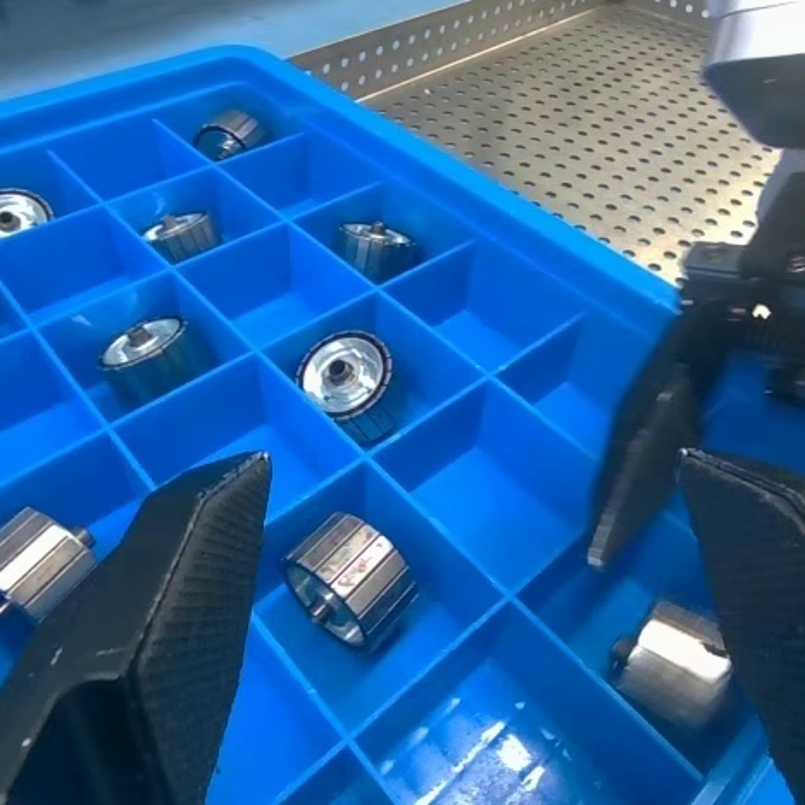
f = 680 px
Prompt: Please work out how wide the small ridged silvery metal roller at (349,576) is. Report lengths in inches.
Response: approximately 1.4 inches

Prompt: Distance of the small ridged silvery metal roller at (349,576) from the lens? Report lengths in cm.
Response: approximately 18.5 centimetres

